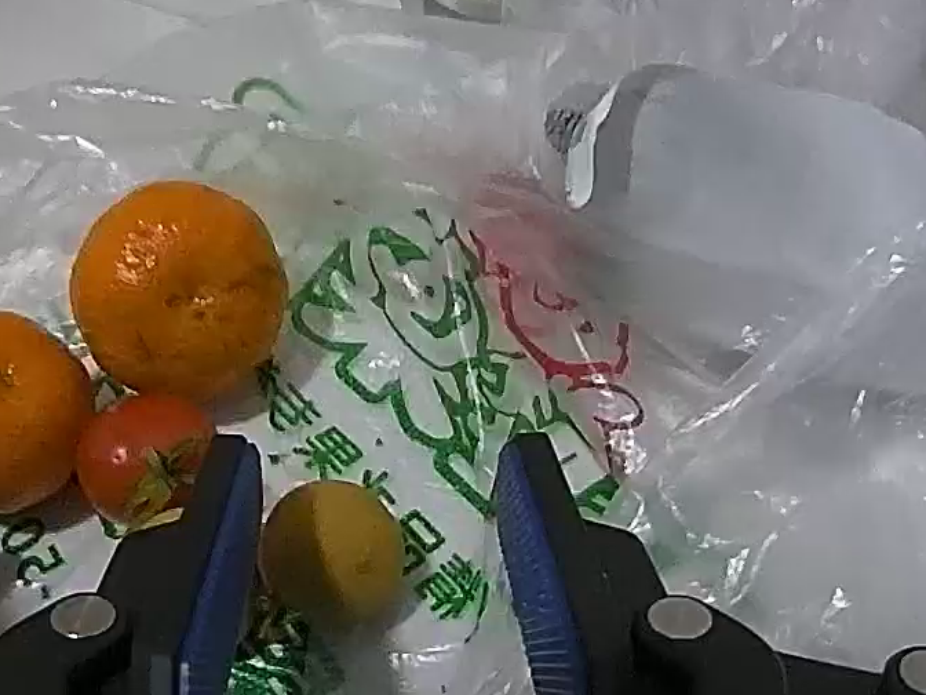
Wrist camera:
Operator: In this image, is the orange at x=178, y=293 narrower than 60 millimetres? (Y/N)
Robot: Y
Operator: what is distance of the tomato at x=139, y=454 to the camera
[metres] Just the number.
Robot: 0.144
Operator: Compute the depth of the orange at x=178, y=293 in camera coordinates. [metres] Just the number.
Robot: 0.158
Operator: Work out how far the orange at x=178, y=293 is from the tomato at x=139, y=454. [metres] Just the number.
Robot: 0.032
